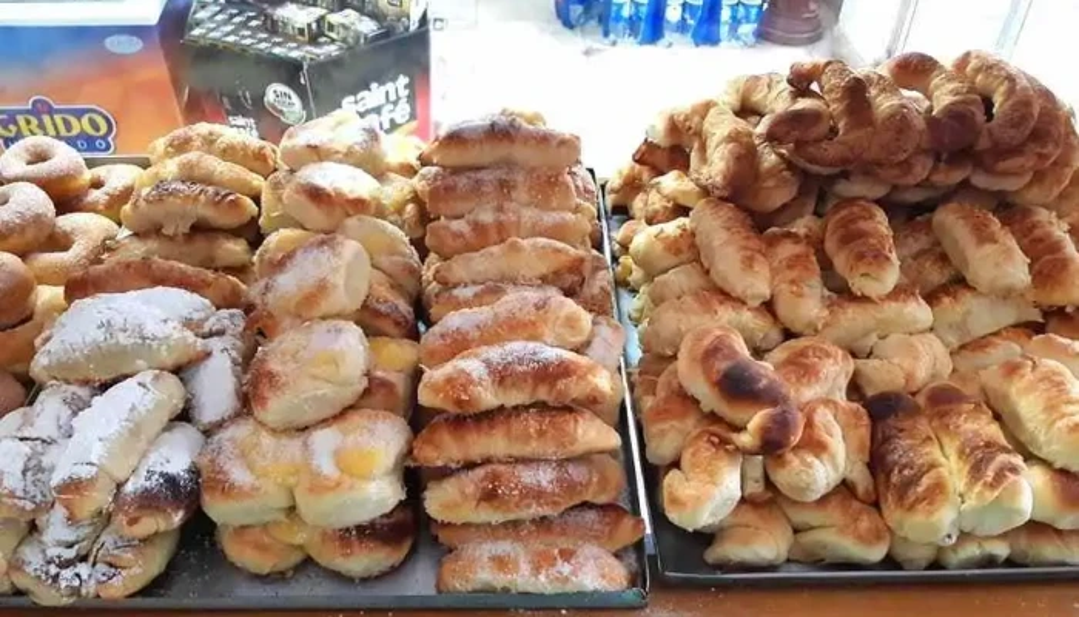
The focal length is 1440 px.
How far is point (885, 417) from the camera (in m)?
0.920
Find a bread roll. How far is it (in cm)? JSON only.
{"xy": [552, 529], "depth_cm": 88.1}
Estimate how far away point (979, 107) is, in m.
1.001
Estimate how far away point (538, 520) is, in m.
0.883
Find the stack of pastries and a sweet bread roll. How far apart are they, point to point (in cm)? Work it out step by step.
Stack of pastries: at (518, 366), depth ≈ 87.3 cm
Sweet bread roll: at (512, 437), depth ≈ 86.7 cm
Offset in the image plane ≈ 4.3 cm
Depth offset = 87.3 - 86.7 = 0.6 cm
Distance = √(offset in the image plane² + depth offset²) = √(4.3² + 0.6²) = 4.3 cm
